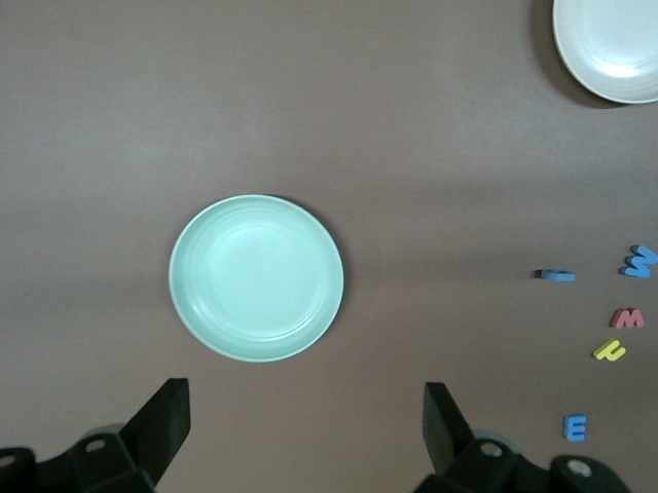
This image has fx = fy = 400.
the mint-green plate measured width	200 mm
